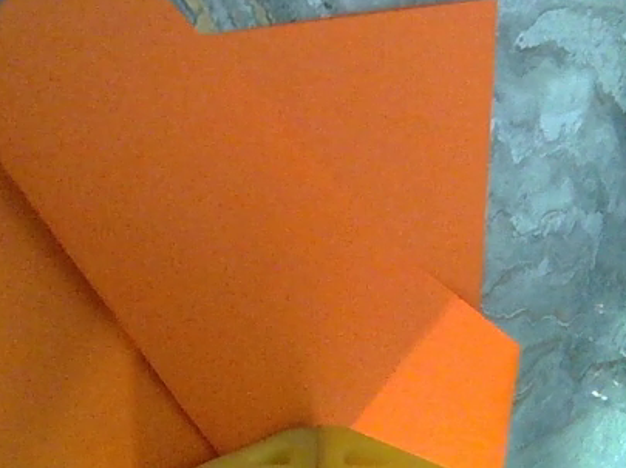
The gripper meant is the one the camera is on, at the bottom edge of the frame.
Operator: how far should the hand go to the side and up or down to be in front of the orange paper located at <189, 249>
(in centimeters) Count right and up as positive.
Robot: [-1, 4]
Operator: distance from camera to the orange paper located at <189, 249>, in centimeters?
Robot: 7
